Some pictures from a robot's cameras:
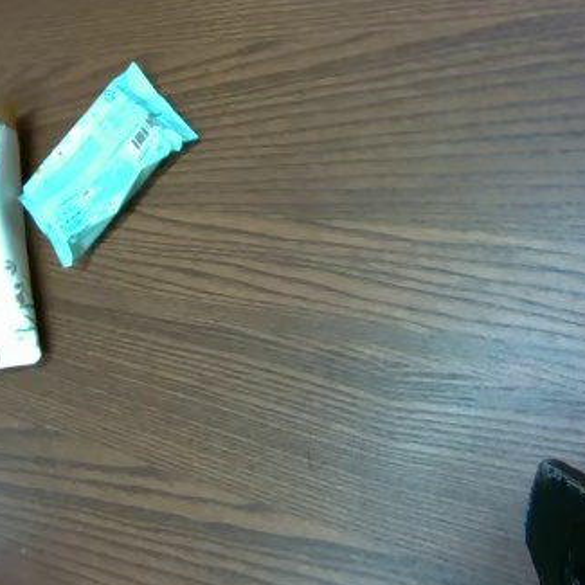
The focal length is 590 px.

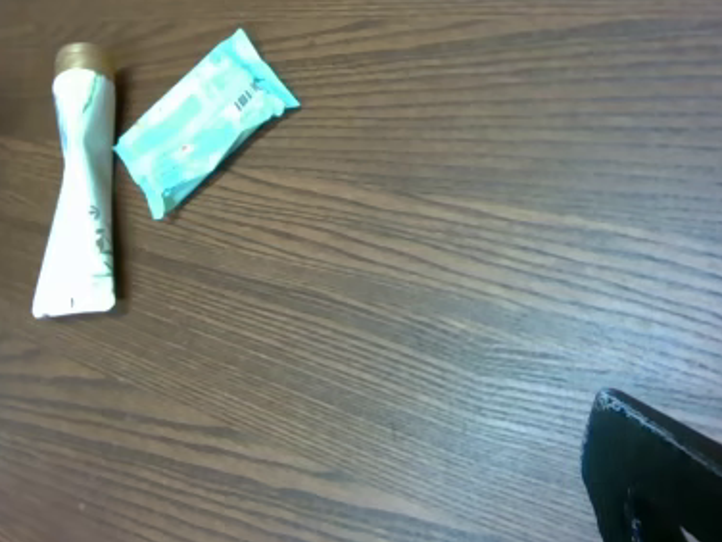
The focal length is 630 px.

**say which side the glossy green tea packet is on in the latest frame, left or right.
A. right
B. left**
B. left

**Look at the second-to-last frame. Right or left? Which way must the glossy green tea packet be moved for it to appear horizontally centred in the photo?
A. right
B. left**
A. right

